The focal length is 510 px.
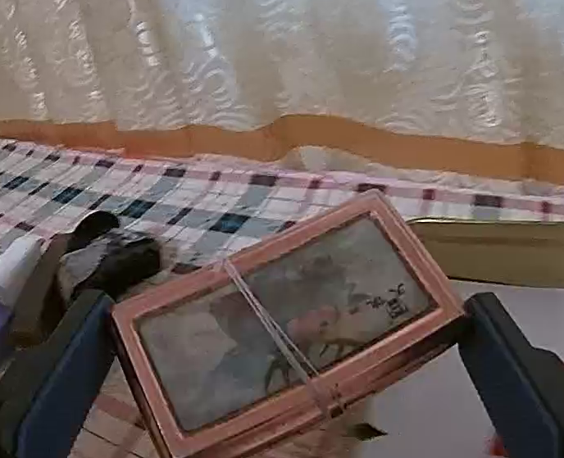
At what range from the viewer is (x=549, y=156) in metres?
0.326

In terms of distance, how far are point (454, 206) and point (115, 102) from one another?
313 mm

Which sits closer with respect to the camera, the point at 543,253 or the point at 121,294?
the point at 543,253

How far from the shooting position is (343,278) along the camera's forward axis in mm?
111

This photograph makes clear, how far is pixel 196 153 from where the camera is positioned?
0.444 m

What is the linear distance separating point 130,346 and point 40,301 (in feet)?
0.631

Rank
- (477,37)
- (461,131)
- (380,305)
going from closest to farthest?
1. (380,305)
2. (477,37)
3. (461,131)

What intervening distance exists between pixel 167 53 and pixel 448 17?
0.743 feet

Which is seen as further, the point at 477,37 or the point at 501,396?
the point at 477,37

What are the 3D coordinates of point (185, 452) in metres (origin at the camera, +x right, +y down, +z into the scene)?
(-0.019, 0.045, 0.092)

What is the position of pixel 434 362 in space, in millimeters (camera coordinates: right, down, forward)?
(71, 64, 223)

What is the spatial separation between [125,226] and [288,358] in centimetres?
29.0

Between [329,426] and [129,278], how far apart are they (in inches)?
6.04

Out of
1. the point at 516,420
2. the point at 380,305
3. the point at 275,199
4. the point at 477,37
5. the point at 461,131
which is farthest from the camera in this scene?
the point at 275,199

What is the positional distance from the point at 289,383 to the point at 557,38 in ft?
0.955

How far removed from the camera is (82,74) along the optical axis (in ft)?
1.479

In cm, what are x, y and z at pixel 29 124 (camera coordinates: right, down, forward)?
(-29.3, -11.3, 52.4)

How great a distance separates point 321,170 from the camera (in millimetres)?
412

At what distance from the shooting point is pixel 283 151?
41.8 centimetres

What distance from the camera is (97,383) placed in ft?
0.330

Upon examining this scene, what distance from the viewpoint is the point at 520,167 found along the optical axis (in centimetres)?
33.5

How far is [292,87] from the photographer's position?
39.0cm

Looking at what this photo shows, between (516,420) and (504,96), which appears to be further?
(504,96)
